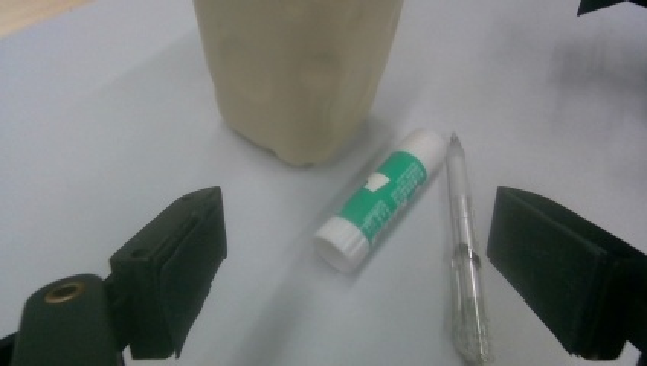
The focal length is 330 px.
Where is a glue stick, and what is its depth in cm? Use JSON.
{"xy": [347, 237], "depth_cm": 15.6}
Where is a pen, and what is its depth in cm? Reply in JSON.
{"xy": [470, 336], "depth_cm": 15.5}
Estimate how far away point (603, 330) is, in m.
0.07
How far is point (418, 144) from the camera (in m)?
0.19
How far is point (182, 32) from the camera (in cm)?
26.4
